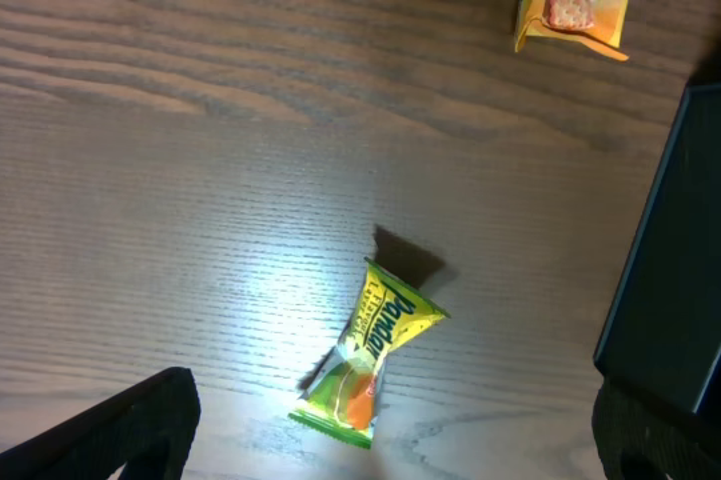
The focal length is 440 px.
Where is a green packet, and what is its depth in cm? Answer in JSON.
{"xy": [394, 314], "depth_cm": 23.8}
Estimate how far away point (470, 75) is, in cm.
23.8
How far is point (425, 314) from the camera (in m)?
0.239
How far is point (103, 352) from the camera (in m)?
0.276
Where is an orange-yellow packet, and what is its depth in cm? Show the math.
Position in the image: (593, 31)
Edges: (516, 30), (621, 30)
Size in pixels = 621 − 516 = 105 px
True size ≈ 5.1 cm
Distance from the camera = focal length × true size / size in pixels = 440 × 5.1 / 105 = 21.4 cm
